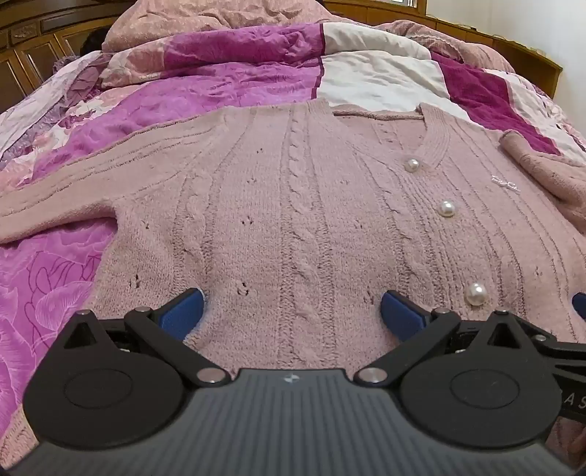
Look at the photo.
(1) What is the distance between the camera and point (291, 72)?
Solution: 0.507 m.
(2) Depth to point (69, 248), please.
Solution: 0.154 m.
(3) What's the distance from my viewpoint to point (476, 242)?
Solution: 0.156 m.
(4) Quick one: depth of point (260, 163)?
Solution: 0.231 m.
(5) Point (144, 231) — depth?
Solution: 0.162 m.
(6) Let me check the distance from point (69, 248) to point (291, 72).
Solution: 0.519 m.
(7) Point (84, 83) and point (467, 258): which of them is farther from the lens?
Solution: Point (84, 83).
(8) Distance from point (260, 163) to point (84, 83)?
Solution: 0.708 m.
